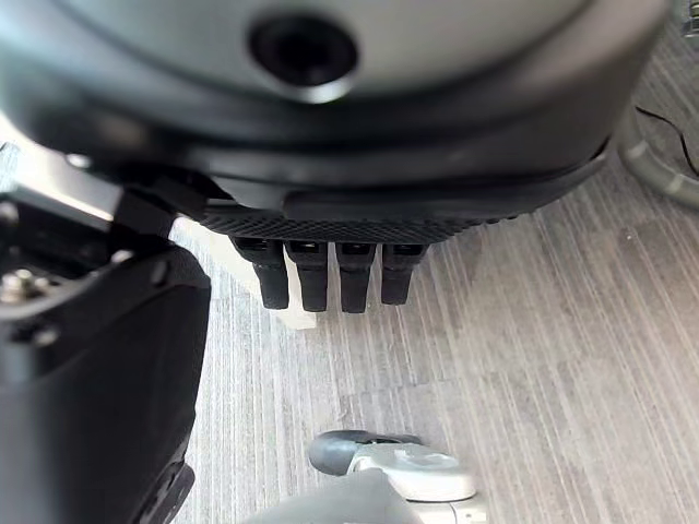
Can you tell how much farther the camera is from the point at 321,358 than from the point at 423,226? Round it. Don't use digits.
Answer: Fifty-three centimetres
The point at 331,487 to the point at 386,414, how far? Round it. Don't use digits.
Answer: Forty centimetres
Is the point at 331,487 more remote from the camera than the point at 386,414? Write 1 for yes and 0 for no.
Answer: 0
